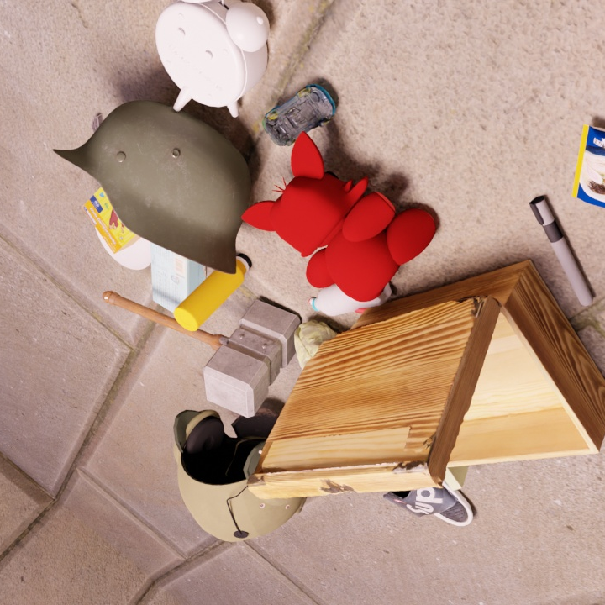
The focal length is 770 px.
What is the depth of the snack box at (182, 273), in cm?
124.3
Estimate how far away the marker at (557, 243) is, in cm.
84.4
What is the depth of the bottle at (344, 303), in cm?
106.6
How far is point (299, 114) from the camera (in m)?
0.89
